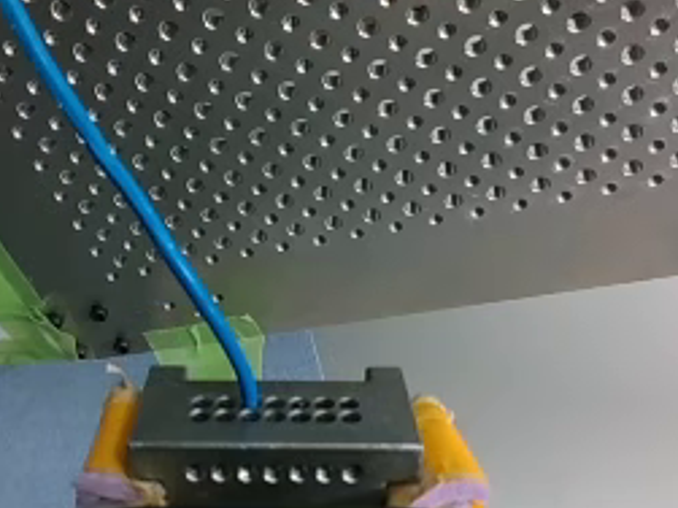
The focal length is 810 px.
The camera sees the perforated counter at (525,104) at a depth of 366 mm.
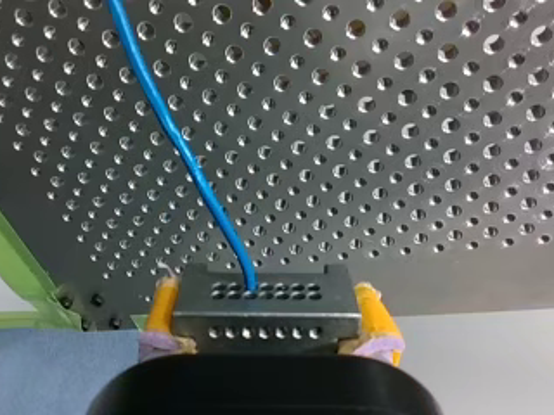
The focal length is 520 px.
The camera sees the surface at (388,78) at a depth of 264 mm.
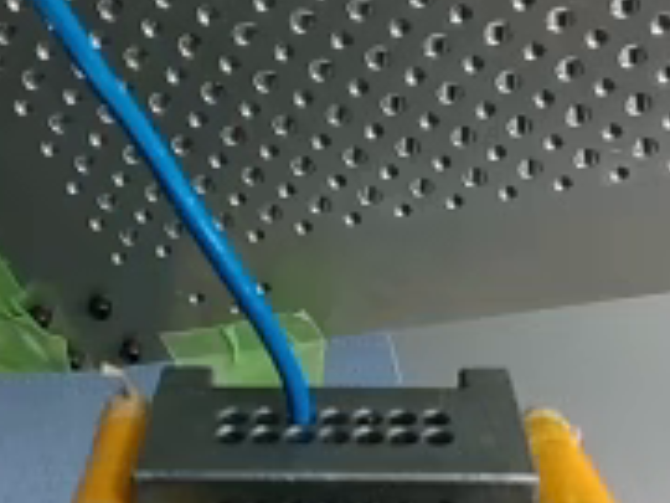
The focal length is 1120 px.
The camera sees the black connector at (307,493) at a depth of 113 mm.
